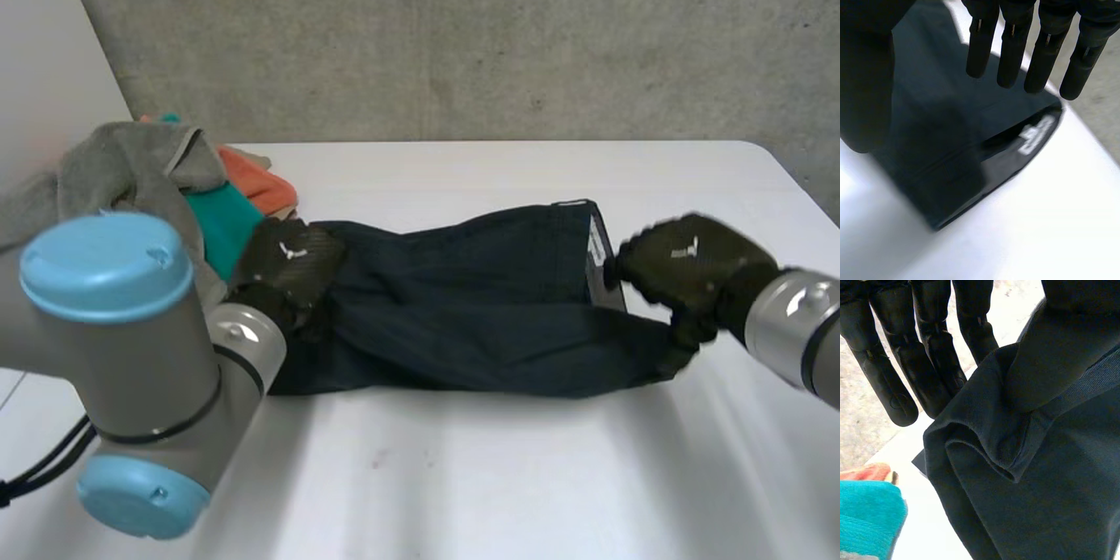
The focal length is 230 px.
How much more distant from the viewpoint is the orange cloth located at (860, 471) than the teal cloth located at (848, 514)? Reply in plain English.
The orange cloth located at (860, 471) is farther from the camera than the teal cloth located at (848, 514) by 13.7 cm.
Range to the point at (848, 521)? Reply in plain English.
In camera coordinates, the point at (848, 521) has a depth of 25.2 cm.
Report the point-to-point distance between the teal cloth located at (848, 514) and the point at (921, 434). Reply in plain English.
The teal cloth located at (848, 514) and the point at (921, 434) sit about 27.8 cm from each other.
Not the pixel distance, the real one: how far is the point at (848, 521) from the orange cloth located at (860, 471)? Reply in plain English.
The 3D distance between the point at (848, 521) and the orange cloth located at (860, 471) comes to 15.8 cm.
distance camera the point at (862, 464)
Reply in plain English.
Seen from the camera, the point at (862, 464) lies at a depth of 62.1 cm.
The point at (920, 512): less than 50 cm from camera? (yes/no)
yes
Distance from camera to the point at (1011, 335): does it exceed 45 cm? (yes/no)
yes
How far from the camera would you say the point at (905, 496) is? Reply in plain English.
The point at (905, 496) appears at a camera distance of 35.3 cm.
